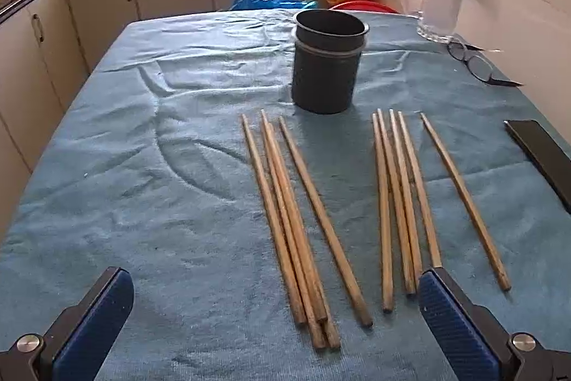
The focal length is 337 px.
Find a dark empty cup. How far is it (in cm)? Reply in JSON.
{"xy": [327, 61], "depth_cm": 32.7}
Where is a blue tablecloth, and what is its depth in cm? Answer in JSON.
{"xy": [147, 191], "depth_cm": 29.1}
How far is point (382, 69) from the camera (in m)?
0.462
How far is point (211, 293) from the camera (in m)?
0.223
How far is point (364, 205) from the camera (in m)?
0.283
